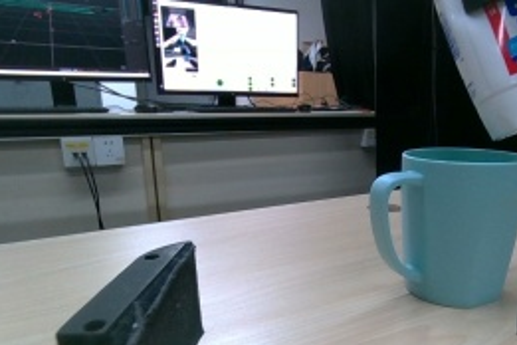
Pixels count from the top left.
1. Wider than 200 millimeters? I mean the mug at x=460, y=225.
No.
